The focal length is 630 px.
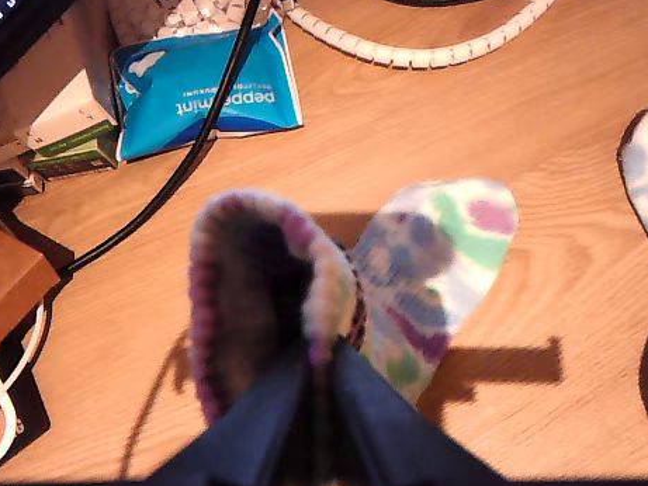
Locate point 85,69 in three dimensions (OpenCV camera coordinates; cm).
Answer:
(-13.7, -10.0, 35.7)

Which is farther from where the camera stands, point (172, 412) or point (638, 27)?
point (638, 27)

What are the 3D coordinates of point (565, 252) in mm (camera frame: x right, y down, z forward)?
(130, 5, 350)

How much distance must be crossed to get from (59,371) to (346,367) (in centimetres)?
30.0

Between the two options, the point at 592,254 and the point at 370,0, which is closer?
the point at 592,254

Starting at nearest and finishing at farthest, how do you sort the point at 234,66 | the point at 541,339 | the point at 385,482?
1. the point at 385,482
2. the point at 541,339
3. the point at 234,66

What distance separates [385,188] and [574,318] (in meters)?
0.123

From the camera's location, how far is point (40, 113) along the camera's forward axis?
1.146 feet

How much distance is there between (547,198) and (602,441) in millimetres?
128

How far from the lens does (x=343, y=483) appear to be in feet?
0.372

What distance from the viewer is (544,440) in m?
0.321

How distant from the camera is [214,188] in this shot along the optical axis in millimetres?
392

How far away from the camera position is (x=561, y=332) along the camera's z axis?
33.6 centimetres

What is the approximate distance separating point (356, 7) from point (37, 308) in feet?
0.907

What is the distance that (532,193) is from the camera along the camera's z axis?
363 mm

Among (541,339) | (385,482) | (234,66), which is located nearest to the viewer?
(385,482)

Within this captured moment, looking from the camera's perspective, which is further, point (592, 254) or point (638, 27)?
point (638, 27)

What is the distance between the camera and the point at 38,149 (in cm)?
36.6

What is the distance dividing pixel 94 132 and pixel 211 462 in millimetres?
326

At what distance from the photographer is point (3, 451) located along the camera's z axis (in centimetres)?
34.0

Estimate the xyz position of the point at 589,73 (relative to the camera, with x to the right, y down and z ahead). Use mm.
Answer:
(157, -101, 382)

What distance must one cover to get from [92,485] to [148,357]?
31.6 cm

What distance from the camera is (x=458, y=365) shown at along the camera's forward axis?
338mm
